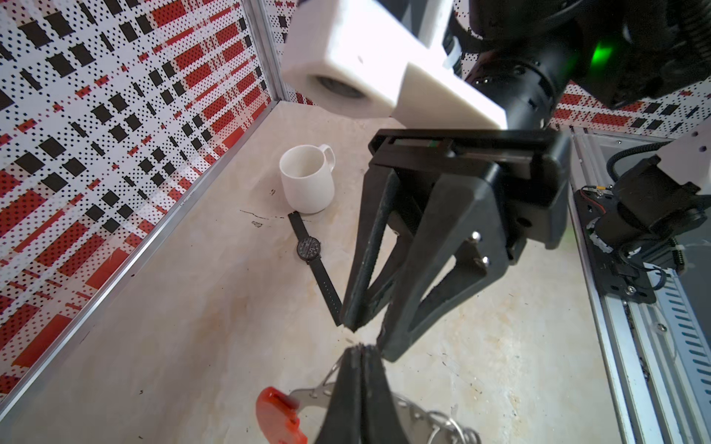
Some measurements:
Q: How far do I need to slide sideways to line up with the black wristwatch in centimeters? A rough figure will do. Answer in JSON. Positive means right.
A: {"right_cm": -8}
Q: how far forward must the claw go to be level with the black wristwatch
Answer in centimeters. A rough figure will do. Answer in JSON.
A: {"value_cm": 30}
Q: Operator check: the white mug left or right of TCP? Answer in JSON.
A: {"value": "left"}
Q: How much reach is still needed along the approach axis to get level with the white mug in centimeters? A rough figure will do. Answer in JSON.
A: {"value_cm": 40}
